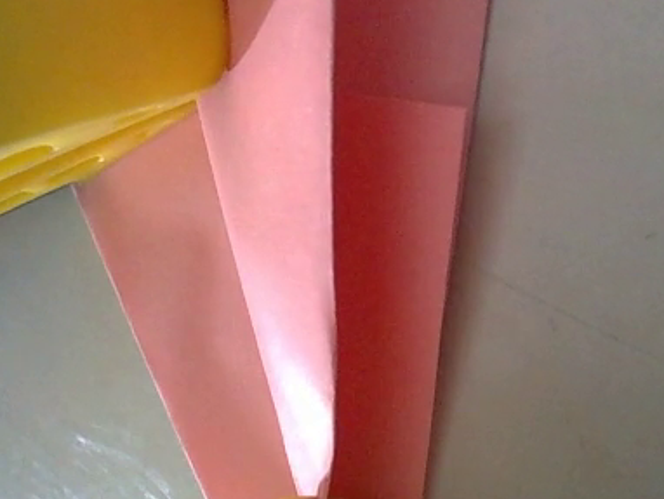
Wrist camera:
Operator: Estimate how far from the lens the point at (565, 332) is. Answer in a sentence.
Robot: That's 7 centimeters.
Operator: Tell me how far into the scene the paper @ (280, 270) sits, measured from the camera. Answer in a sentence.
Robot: The depth is 9 centimeters.
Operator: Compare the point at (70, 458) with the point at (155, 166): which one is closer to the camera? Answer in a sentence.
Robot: It looks like the point at (155, 166) is nearer.
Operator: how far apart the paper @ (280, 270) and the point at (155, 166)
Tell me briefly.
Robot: Looks like 3 centimeters.
